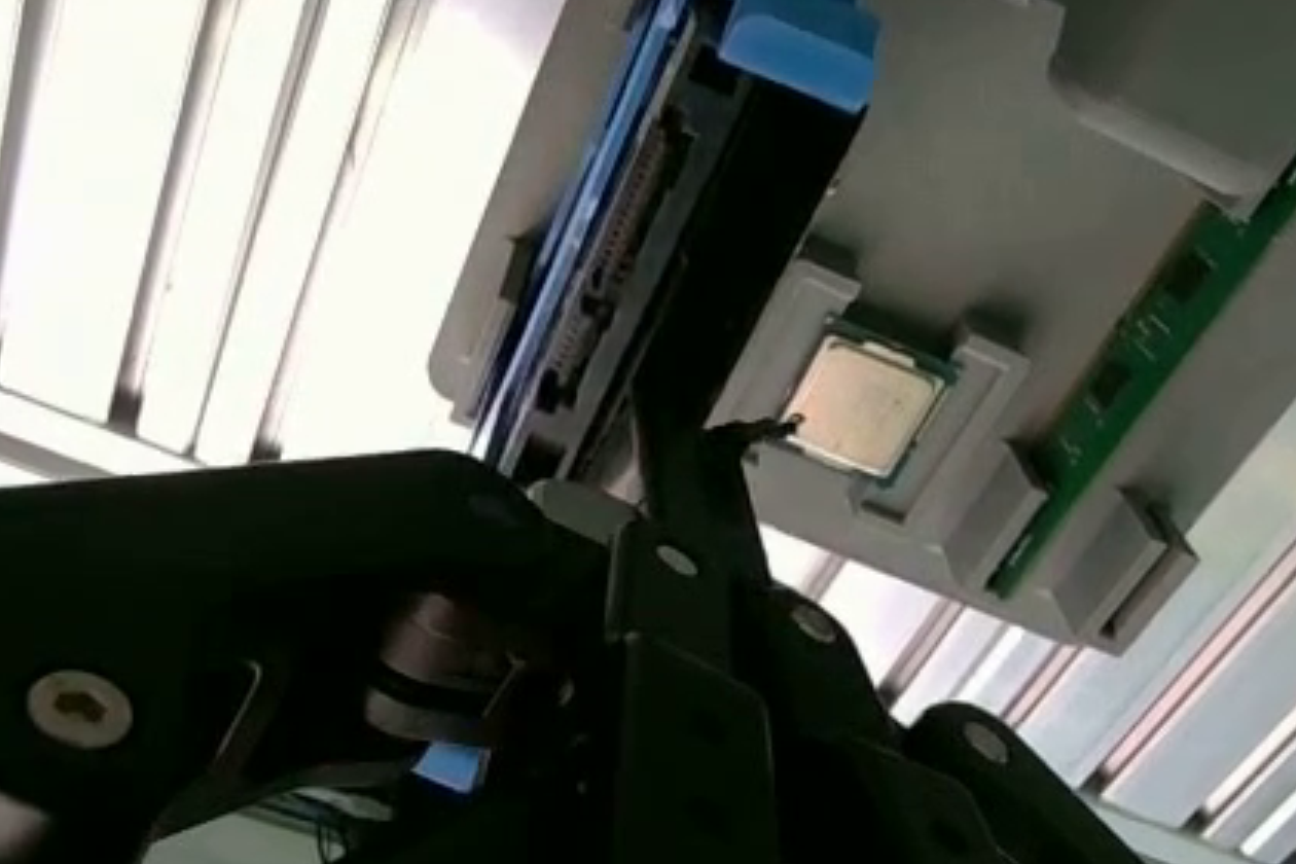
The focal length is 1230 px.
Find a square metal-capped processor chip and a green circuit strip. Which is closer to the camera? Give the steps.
Square metal-capped processor chip: pixel (862, 402), depth: about 30.2 cm
Green circuit strip: pixel (1217, 248), depth: about 27.3 cm
Depths: 27.3 < 30.2
Answer: green circuit strip
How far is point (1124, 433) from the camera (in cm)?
28.5
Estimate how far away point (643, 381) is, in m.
0.156
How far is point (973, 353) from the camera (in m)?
0.296
